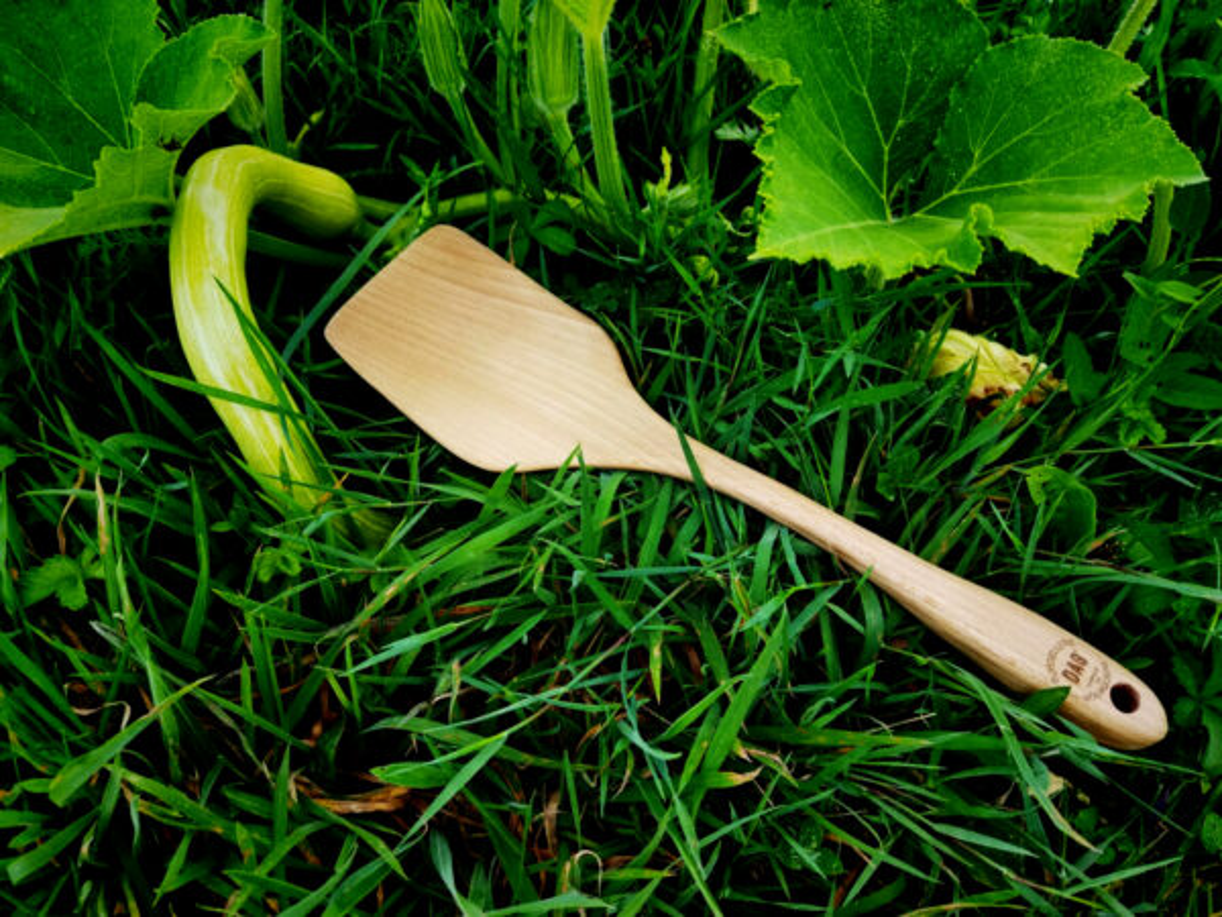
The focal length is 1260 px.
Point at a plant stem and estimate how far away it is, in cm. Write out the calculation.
Position in the image: (603, 123)
Endpoints: (591, 35), (616, 214)
Apparent size = sqrt((616 - 591)^2 + (214 - 35)^2) = 181 px
Physical size: about 6.3 cm
Distance from the camera = focal length * physical size / apparent size = 1260 * 6.3 / 181 = 43.9 cm
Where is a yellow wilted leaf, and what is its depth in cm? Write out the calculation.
Position in the image: (990, 367)
Endpoints: (937, 349), (1058, 388)
Apparent size = sqrt((1058 - 937)^2 + (388 - 349)^2) = 127 px
Physical size: about 4.5 cm
Distance from the camera = focal length * physical size / apparent size = 1260 * 4.5 / 127 = 44.6 cm
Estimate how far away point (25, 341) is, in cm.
46.0
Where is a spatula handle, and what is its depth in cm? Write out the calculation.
Position in the image: (966, 612)
Endpoints: (689, 441), (1165, 730)
Apparent size = sqrt((1165 - 689)^2 + (730 - 441)^2) = 557 px
Physical size: about 17.3 cm
Distance from the camera = focal length * physical size / apparent size = 1260 * 17.3 / 557 = 39.1 cm
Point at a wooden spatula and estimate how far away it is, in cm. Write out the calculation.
Position in the image: (583, 398)
Endpoints: (363, 288), (1163, 722)
Apparent size = sqrt((1163 - 363)^2 + (722 - 288)^2) = 910 px
Physical size: about 31.4 cm
Distance from the camera = focal length * physical size / apparent size = 1260 * 31.4 / 910 = 43.5 cm
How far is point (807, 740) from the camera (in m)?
0.395
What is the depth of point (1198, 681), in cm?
41.1
